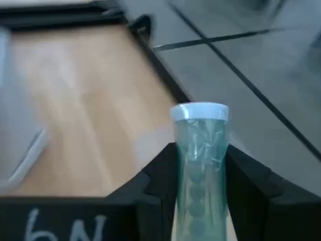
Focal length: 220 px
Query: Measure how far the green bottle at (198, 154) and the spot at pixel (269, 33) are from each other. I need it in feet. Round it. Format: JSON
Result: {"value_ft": 9}
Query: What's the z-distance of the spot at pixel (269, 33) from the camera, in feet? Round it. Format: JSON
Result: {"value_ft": 8}
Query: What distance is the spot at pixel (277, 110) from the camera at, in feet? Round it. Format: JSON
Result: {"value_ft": 5}
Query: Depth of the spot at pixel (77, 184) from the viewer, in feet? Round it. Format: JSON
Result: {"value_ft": 1}
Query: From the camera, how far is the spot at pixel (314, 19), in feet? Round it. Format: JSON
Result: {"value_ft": 10}
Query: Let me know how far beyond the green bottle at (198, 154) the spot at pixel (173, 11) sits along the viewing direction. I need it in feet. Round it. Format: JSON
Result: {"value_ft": 7}
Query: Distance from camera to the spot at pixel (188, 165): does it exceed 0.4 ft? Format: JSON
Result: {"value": false}
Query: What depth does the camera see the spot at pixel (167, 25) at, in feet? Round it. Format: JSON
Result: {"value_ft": 7}
